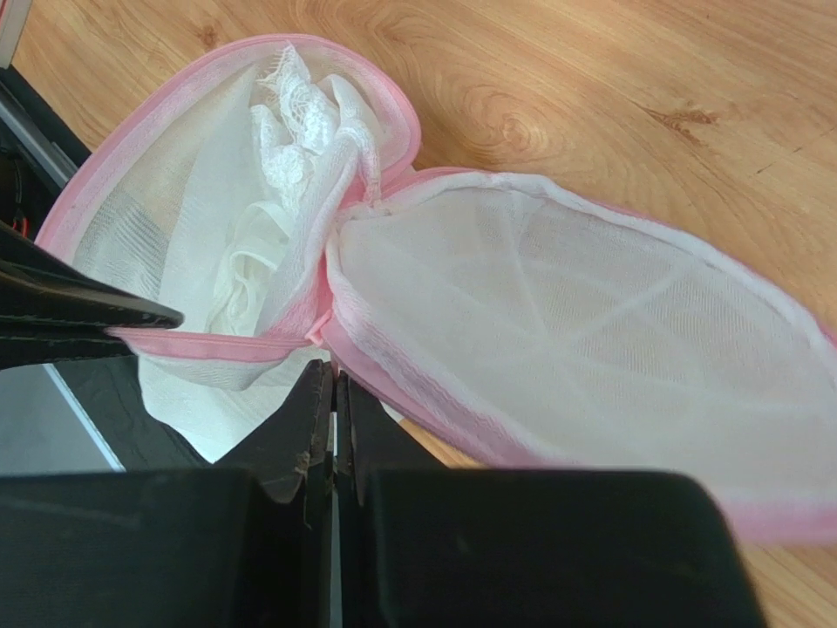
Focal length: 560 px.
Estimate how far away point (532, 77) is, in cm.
24.0
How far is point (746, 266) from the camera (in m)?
0.201
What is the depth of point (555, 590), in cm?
3.0
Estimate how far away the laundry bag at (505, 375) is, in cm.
19.5
